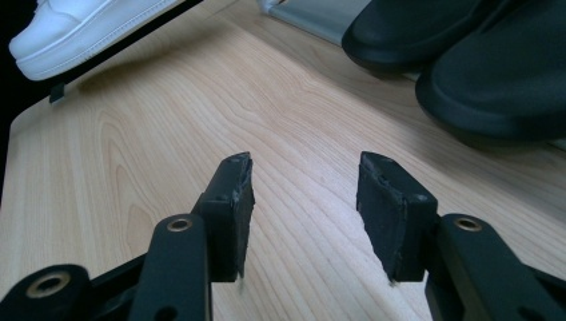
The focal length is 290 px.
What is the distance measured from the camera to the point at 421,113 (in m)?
0.208

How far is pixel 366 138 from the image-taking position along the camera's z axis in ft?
0.687

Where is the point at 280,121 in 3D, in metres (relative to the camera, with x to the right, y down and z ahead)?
(-0.001, -0.033, 0.247)

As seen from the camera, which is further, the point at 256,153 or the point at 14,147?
the point at 14,147

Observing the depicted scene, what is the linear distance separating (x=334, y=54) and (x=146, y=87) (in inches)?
9.07

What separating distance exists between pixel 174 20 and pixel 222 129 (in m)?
0.303

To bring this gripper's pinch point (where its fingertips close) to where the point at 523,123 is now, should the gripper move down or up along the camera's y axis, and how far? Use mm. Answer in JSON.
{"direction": "up", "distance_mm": 24}

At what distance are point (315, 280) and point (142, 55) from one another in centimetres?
40.4

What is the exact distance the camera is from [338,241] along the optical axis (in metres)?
0.170

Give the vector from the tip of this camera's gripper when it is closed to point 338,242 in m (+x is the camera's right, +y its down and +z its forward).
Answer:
(0.024, 0.042, 0.057)

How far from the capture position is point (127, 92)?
1.188ft

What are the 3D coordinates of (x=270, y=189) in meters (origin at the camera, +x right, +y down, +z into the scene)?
(-0.008, 0.021, 0.207)

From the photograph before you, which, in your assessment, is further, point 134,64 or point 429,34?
point 134,64

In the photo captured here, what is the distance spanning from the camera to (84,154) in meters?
0.307

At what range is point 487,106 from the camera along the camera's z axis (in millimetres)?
149

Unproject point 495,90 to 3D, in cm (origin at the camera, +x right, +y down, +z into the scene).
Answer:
(11.4, -3.7, 15.4)

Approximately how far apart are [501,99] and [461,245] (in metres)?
0.127

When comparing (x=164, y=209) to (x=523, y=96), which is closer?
(x=523, y=96)

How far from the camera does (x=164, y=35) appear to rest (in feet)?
1.443

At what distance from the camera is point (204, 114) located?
28.5cm

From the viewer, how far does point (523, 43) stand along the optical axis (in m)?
0.169

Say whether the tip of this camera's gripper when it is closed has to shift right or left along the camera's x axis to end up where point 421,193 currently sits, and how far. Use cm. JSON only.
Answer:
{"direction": "right", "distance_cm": 2.6}

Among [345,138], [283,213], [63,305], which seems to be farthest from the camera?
[345,138]

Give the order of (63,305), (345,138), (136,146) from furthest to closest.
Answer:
(136,146) → (345,138) → (63,305)

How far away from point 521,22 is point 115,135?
35.9cm

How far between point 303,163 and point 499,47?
0.140m

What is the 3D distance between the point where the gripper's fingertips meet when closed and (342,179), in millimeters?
88
